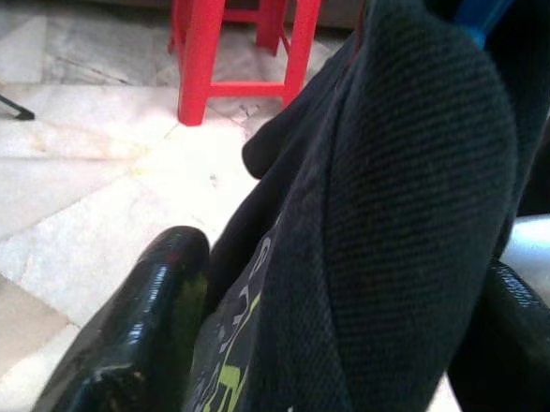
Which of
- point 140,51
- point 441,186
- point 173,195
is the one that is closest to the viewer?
point 441,186

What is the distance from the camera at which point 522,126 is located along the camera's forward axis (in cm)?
6.7

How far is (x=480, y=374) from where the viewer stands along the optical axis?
0.226ft

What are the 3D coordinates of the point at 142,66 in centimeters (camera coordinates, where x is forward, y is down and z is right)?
(106.5, -39.2, -37.3)

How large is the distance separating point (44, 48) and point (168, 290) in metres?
1.215

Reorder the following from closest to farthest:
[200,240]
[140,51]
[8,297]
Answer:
[200,240] < [8,297] < [140,51]

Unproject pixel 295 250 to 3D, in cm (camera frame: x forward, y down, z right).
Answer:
(6.4, 0.8, 0.3)

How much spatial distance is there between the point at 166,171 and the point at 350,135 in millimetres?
893

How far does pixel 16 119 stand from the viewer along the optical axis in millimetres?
894

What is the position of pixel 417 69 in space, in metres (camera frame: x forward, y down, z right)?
(0.054, -0.020, 0.020)

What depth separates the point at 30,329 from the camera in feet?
2.204

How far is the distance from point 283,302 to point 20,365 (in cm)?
76.8

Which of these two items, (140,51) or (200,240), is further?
(140,51)

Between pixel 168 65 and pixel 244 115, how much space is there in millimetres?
271

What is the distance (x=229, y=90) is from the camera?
94.9 cm

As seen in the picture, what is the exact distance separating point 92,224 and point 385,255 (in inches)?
33.30

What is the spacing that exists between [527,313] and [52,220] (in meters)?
0.883

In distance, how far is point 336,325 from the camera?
57 mm

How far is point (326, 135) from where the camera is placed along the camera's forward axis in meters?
0.063

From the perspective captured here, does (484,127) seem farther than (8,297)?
No

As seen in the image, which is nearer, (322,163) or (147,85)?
(322,163)

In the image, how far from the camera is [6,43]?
3.286 ft

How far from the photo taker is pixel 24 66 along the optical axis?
38.43 inches
